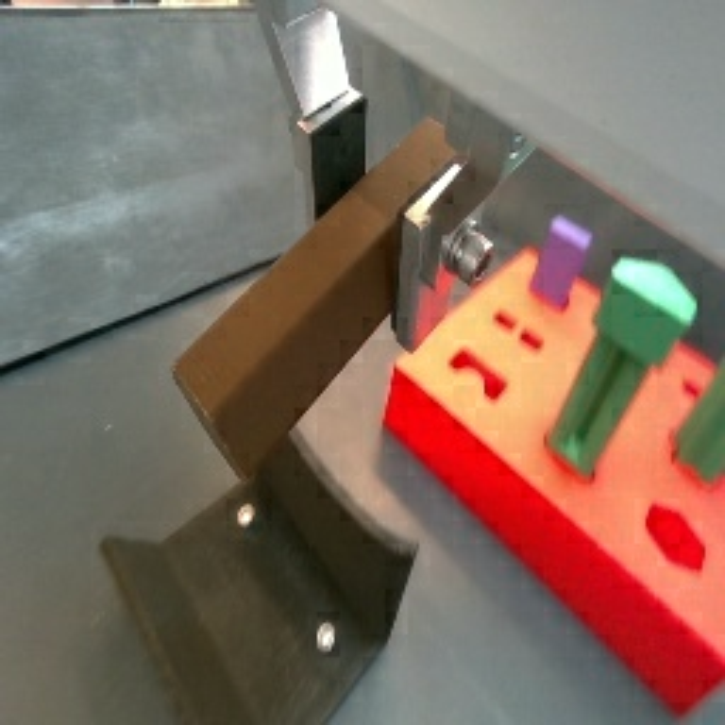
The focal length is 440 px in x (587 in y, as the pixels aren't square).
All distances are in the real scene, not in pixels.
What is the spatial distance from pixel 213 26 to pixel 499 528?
45.5 centimetres

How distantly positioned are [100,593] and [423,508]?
0.20 metres

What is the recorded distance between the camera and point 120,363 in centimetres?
35.0

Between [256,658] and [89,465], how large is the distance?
0.504 feet

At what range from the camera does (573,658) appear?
0.27 m

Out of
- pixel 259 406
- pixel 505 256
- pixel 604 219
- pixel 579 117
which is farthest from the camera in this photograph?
pixel 505 256

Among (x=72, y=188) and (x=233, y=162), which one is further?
(x=233, y=162)

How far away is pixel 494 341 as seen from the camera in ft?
1.17

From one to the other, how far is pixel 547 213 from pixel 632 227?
0.09 metres

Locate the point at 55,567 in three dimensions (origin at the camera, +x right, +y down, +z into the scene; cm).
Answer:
(-17.1, 8.8, 25.0)

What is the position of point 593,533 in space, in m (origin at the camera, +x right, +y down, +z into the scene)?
(0.141, 0.076, 0.259)

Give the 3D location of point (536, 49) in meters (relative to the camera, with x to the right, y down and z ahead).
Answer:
(0.027, -0.035, 0.066)

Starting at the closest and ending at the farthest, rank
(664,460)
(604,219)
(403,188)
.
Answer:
(403,188) < (664,460) < (604,219)

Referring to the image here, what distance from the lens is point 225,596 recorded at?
0.816 feet

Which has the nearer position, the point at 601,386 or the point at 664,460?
the point at 601,386

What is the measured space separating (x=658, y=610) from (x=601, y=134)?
0.26m

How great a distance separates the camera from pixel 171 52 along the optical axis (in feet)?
1.40

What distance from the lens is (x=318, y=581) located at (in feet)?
0.86

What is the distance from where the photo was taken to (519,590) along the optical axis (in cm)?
28.7

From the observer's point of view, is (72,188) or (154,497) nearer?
(154,497)

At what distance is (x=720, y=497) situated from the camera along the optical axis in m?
0.29

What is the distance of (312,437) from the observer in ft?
1.10

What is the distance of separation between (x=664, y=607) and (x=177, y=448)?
1.010ft
